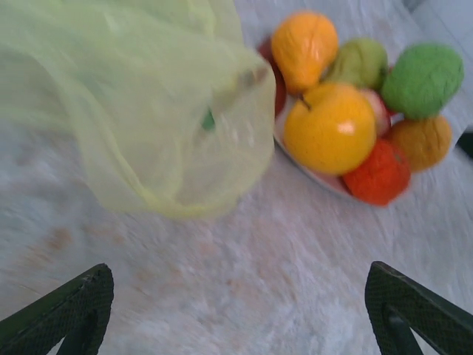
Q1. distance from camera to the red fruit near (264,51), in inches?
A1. 13.1 inches

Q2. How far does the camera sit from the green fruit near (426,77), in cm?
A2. 26.0 centimeters

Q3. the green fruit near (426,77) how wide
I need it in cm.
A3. 5.9 centimeters

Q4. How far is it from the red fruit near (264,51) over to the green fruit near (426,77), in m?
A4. 0.166 meters

